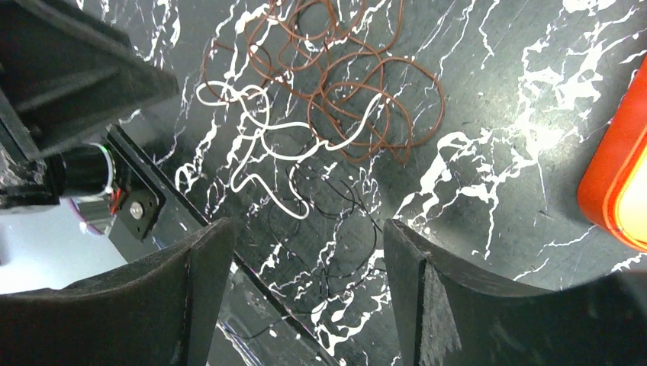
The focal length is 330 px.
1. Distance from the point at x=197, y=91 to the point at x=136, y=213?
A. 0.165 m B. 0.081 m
A
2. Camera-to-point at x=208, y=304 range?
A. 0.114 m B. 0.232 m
A
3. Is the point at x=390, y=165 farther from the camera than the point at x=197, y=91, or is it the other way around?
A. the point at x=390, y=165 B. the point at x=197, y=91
B
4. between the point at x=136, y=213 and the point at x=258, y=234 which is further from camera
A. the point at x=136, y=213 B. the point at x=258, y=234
A
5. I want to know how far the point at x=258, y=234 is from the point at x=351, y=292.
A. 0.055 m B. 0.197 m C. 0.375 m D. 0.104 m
D
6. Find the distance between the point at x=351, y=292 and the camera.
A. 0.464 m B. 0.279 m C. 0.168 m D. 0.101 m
B
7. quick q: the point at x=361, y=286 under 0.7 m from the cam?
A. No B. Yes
B
